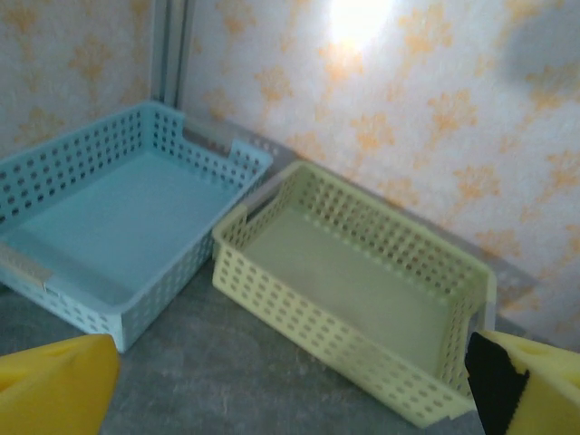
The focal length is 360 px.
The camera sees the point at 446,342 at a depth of 0.432 m.
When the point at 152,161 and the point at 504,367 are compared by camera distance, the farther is the point at 152,161.
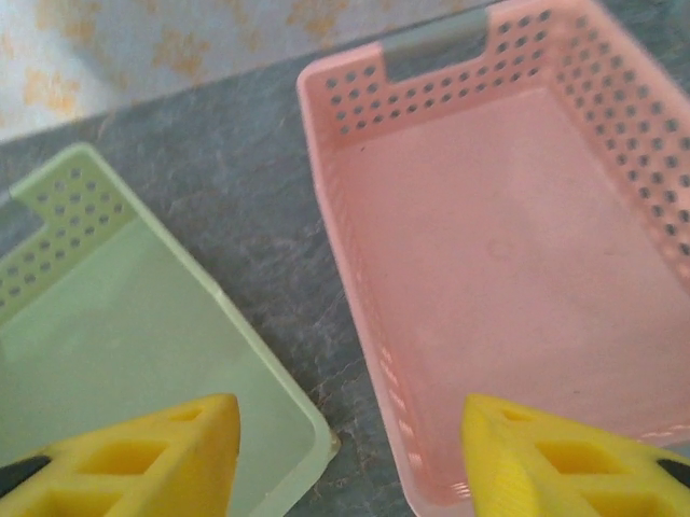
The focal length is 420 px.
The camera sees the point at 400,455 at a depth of 0.179 m.
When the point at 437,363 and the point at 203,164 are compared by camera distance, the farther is the point at 203,164.
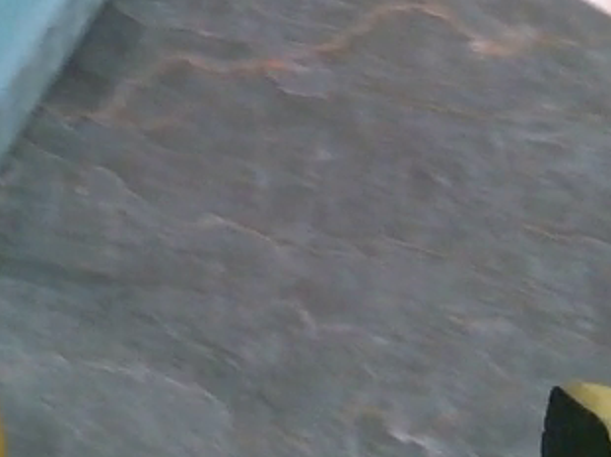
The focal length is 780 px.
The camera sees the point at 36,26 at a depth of 0.175 m.
